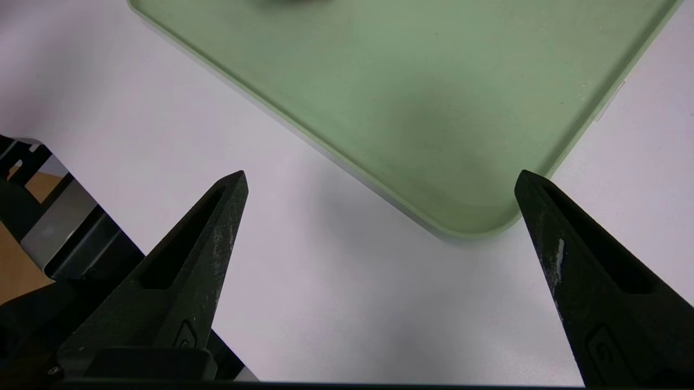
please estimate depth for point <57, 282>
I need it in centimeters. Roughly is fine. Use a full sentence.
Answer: The z-distance from the camera to point <57, 282> is 28cm.
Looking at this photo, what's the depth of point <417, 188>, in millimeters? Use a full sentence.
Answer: The distance from the camera to point <417, 188> is 223mm.
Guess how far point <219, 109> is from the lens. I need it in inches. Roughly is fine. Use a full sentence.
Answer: From the lens, point <219, 109> is about 11in away.
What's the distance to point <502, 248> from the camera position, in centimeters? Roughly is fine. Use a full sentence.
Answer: Measured from the camera, point <502, 248> is 21cm away.
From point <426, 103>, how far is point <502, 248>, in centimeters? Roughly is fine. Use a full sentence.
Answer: The straight-line distance between point <426, 103> and point <502, 248> is 10cm.
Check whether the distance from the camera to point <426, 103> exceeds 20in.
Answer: No
